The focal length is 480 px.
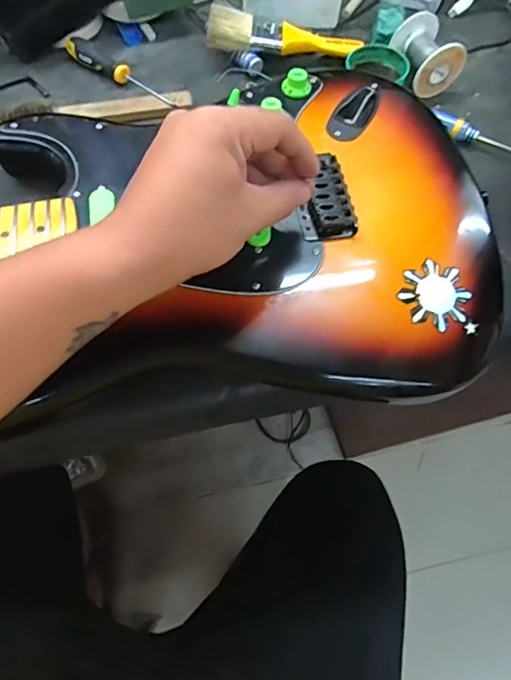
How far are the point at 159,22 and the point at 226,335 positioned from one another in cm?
41.4

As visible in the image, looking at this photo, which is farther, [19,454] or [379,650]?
[379,650]

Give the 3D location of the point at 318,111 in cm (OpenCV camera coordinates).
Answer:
(5.5, -19.8, 41.2)

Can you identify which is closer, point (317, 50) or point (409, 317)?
point (409, 317)

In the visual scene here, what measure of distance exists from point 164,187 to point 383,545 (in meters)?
0.468

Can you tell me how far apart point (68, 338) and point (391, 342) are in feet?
0.670

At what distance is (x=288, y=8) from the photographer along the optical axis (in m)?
0.509

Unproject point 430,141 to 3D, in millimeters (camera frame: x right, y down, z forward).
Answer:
(150, -171, 409)

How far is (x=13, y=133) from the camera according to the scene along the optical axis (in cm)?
39.6

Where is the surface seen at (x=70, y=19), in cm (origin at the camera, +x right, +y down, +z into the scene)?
(-19.3, -33.5, 49.7)

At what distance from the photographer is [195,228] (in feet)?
0.870

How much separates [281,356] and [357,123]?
22.7 centimetres

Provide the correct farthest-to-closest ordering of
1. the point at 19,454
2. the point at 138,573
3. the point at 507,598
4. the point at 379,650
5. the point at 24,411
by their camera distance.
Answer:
the point at 138,573, the point at 507,598, the point at 379,650, the point at 19,454, the point at 24,411

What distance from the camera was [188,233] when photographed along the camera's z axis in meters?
0.265

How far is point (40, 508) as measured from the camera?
0.542 metres

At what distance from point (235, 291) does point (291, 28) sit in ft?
1.090

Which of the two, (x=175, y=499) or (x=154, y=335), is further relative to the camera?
(x=175, y=499)

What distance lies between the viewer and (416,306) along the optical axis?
33.5 cm

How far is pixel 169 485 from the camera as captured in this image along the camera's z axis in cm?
100.7

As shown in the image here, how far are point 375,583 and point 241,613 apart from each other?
5.78 inches

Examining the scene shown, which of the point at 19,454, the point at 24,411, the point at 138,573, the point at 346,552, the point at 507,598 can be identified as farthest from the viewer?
the point at 138,573

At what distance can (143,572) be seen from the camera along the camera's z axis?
96.0cm

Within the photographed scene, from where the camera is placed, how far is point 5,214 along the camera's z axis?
350 mm
